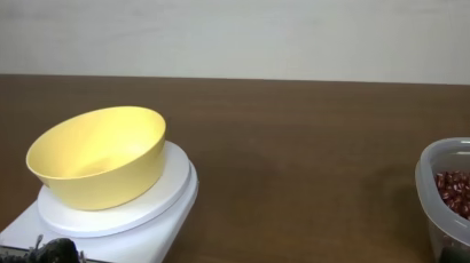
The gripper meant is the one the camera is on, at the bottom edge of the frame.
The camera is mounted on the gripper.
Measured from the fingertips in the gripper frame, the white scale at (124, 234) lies 5 inches to the left, 6 inches down and 7 inches forward.
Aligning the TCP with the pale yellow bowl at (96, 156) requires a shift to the left.
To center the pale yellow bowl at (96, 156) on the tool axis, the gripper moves 7 inches to the left and 5 inches down.
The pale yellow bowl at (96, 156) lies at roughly 15 inches from the camera.
